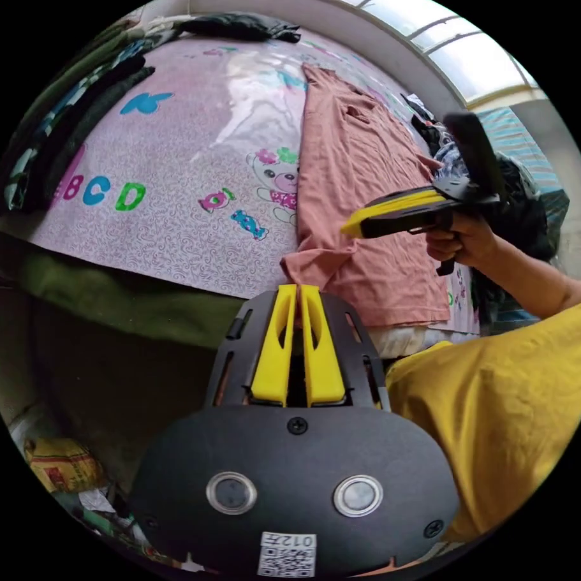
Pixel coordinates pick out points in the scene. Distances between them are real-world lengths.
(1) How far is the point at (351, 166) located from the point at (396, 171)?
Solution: 21.7 centimeters
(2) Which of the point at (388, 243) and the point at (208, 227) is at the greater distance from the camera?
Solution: The point at (388, 243)
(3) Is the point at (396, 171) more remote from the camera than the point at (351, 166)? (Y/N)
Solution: Y
